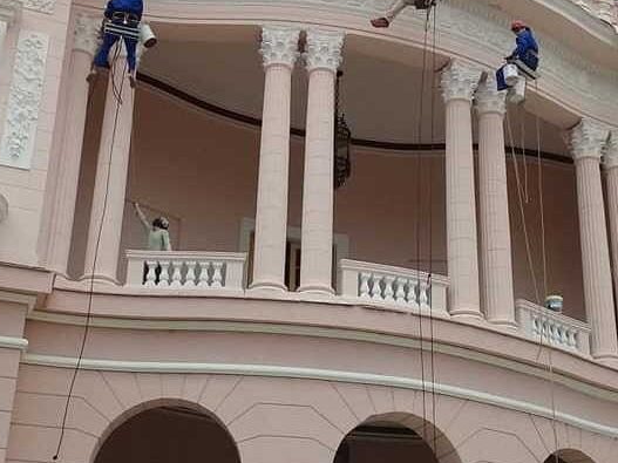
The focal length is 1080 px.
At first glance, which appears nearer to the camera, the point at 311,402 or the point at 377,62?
the point at 311,402

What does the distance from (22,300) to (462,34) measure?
7.89 meters

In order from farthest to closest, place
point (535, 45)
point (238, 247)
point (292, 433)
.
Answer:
point (238, 247)
point (535, 45)
point (292, 433)

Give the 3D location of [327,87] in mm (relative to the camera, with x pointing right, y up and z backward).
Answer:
(271, 2081, -15571)

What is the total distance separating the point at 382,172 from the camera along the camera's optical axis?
2053 cm

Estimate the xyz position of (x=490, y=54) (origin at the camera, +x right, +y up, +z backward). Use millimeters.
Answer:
(2827, 2755, -16823)

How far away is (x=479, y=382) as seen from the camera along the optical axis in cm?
1460

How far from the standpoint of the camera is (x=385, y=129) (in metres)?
20.1

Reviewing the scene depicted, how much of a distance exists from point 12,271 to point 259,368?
3275 millimetres

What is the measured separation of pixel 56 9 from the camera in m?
14.6

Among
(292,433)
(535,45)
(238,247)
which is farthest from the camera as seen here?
(238,247)

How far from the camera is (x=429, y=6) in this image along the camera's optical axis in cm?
1495

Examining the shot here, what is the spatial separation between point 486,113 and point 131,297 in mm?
6290

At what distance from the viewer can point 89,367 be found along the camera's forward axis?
535 inches

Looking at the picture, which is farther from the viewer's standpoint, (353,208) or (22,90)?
(353,208)

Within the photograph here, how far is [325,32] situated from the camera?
51.9 feet

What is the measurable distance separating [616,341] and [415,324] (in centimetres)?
414

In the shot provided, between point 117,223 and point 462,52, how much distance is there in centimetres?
592

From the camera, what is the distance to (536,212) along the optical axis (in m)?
20.7

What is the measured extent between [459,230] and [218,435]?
19.2 ft

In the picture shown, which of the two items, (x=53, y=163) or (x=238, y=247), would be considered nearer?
(x=53, y=163)

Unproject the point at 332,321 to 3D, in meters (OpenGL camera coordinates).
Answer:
(0.30, -1.16, -13.85)

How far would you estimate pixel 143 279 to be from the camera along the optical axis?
48.3 feet
